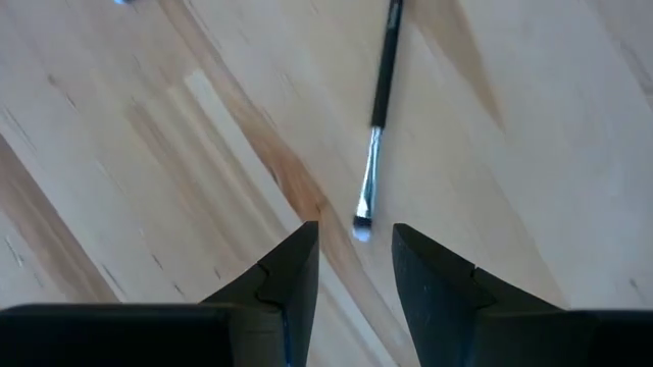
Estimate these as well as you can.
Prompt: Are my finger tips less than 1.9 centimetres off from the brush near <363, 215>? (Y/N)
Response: N

